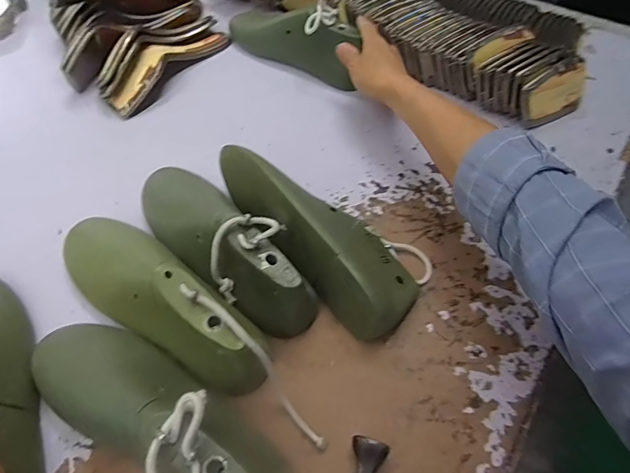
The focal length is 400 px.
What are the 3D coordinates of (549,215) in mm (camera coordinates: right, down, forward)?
(163, -15, 280)

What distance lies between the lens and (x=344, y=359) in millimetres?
371

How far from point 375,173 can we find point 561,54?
0.264 m

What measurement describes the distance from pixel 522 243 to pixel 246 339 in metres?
0.212

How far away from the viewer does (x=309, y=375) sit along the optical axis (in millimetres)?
364

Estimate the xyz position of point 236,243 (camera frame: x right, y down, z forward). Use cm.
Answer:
(-6.8, 0.6, 35.0)

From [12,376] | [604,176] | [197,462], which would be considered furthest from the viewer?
[604,176]

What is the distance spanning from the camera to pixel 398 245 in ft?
1.402

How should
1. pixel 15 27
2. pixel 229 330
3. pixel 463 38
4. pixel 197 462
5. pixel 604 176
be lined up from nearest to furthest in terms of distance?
pixel 197 462 → pixel 229 330 → pixel 604 176 → pixel 463 38 → pixel 15 27

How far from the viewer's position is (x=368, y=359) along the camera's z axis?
14.50 inches

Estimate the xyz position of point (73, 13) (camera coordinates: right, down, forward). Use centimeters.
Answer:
(-36.4, -33.6, 60.9)

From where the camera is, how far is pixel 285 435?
33.0 cm

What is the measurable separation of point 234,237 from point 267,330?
9.6cm

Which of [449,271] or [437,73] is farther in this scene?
[437,73]

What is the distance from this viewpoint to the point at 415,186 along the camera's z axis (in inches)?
18.89

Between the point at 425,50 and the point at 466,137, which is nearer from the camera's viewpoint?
the point at 466,137

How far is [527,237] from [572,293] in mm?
48

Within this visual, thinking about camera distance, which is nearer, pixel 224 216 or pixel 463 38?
pixel 224 216

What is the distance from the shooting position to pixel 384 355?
14.52 inches

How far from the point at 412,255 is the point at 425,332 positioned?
8.4 cm

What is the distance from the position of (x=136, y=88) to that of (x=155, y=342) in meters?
0.373

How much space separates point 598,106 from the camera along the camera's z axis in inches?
21.55

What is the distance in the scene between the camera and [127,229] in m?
0.428
